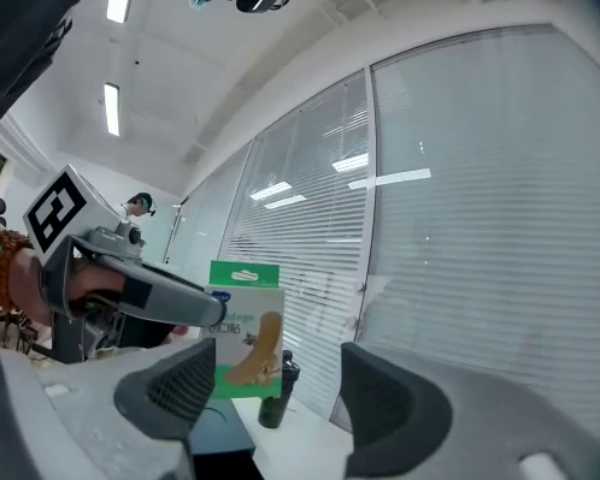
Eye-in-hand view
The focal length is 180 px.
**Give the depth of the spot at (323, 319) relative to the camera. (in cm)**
58.4 centimeters

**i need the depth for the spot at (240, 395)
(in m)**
0.116 meters

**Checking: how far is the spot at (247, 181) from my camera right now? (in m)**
1.360 meters

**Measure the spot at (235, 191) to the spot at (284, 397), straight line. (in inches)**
56.0 inches

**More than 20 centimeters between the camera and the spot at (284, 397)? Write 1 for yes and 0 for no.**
1

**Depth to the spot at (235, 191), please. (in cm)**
142.5 centimeters

